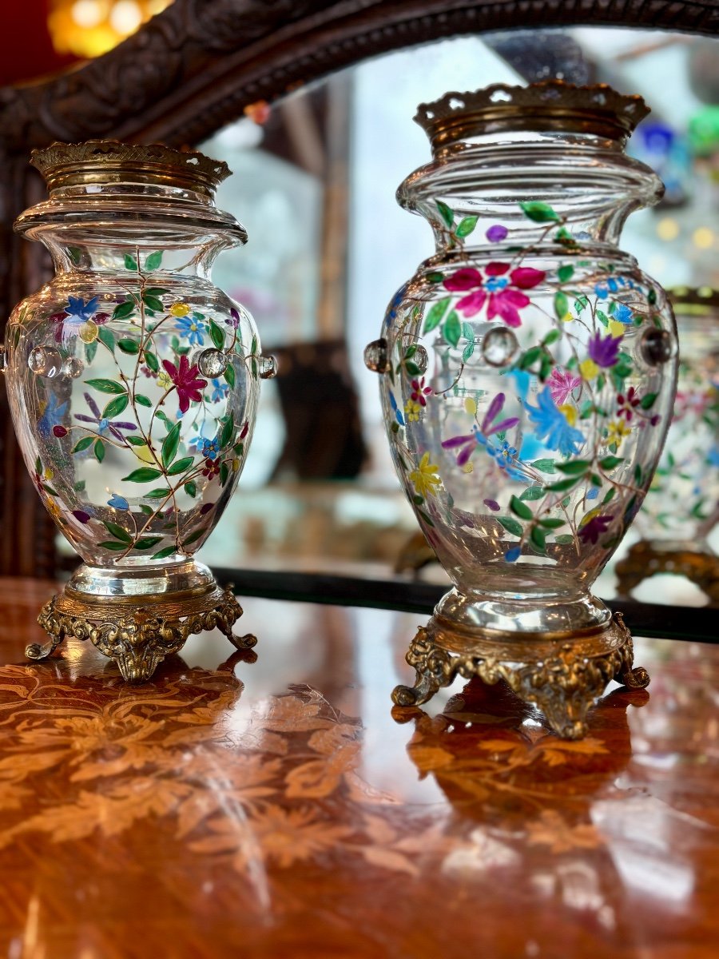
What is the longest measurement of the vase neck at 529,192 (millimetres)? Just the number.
122
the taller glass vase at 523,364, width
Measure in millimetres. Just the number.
142
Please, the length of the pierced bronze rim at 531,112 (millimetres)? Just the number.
106
